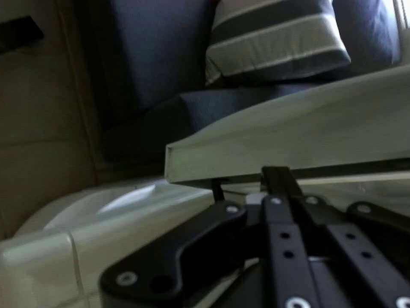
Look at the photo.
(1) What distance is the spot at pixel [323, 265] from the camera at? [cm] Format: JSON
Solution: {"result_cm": 9.2}
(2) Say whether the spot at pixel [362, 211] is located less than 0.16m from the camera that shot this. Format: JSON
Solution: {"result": true}
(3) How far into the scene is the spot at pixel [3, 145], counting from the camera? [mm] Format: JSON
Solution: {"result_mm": 1043}
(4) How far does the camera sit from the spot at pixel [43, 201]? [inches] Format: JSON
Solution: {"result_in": 43.1}
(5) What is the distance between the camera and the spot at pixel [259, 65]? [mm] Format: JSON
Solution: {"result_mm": 876}
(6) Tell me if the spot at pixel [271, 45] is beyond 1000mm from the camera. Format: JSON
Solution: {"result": false}
